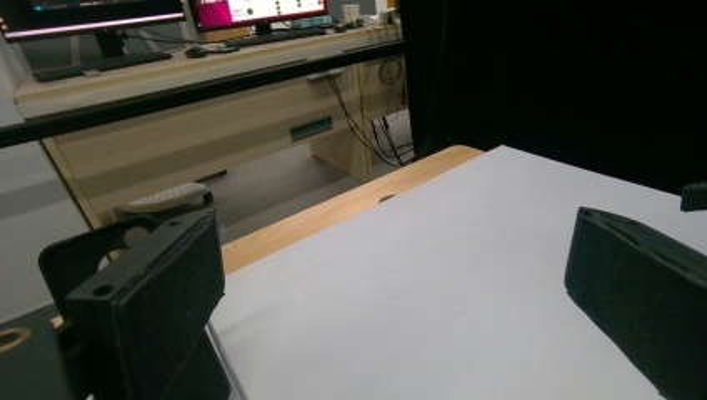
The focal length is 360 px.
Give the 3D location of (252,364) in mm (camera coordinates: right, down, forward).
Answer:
(-92, 149, 325)

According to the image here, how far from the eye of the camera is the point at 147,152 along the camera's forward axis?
1273mm

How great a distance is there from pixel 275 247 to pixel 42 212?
107.4 cm

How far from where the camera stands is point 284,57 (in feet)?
4.525

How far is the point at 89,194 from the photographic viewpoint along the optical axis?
1219 millimetres

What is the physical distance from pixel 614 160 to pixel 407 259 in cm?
102.2

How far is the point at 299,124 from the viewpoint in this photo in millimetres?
1572

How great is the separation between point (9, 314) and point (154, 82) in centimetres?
90.0

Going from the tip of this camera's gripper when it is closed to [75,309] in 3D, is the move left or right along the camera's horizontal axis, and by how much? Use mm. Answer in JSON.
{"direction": "left", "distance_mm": 52}

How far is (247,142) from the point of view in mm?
1473

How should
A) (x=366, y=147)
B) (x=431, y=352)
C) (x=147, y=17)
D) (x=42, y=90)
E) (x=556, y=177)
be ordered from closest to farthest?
(x=431, y=352) < (x=556, y=177) < (x=42, y=90) < (x=147, y=17) < (x=366, y=147)

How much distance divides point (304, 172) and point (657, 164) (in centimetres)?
159.7

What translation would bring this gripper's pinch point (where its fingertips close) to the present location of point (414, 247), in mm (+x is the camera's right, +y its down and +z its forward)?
(63, 51, 330)

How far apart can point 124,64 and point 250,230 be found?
813 mm

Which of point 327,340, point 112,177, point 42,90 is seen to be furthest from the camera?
point 112,177

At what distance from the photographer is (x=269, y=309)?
381 millimetres

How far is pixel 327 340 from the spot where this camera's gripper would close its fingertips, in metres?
0.260

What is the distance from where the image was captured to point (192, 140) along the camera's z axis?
1347mm

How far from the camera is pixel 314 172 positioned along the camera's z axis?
6.914 feet

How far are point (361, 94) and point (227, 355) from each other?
4.902 feet

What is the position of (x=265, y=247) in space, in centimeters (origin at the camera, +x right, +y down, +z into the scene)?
(-12.5, 6.7, 50.9)

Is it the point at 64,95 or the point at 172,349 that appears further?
the point at 64,95

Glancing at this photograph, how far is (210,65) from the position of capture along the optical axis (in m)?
1.261

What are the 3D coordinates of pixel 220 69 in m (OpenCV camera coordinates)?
(-0.470, -0.458, 1.265)

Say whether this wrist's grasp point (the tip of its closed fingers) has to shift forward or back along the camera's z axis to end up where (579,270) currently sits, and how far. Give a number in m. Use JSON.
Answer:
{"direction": "back", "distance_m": 0.027}

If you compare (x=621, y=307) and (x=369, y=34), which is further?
(x=369, y=34)

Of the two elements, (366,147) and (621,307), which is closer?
(621,307)
